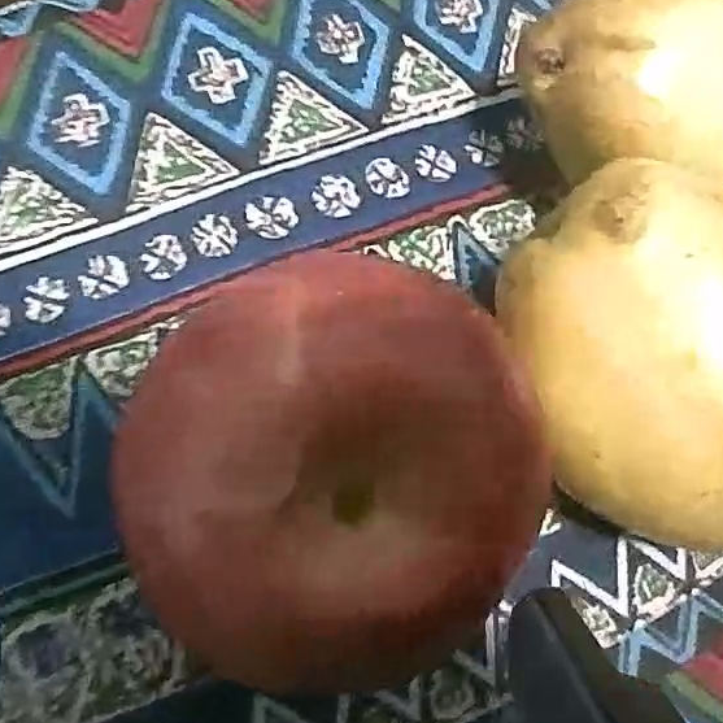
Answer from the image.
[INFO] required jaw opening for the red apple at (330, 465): 6 cm
